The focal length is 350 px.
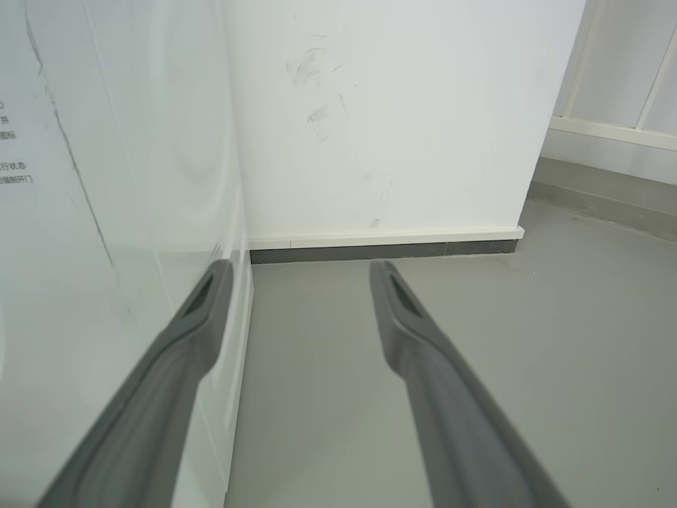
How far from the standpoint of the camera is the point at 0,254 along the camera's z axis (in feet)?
0.534

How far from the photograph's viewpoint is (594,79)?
1197 millimetres

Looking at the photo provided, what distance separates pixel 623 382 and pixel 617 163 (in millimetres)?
971

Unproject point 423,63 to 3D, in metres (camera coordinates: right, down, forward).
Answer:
(0.169, -0.383, 0.711)

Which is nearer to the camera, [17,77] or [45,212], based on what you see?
[17,77]

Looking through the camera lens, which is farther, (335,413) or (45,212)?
(335,413)

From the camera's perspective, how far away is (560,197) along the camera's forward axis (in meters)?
1.228

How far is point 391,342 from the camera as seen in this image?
92 mm

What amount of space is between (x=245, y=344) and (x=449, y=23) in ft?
2.411

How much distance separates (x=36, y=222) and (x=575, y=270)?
1.060 m

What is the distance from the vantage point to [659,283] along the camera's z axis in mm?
881

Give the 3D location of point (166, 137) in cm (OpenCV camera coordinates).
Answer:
(-14.4, -9.8, 27.4)

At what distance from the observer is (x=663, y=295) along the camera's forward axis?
0.847 metres

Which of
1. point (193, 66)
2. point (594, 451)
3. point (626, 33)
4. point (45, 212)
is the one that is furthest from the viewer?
point (626, 33)

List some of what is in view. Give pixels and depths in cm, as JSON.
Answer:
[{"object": "dark baseboard", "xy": [382, 250], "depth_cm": 92.3}]

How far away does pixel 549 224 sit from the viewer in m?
1.109

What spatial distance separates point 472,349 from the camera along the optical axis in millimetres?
697

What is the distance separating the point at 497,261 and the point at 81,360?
933 mm
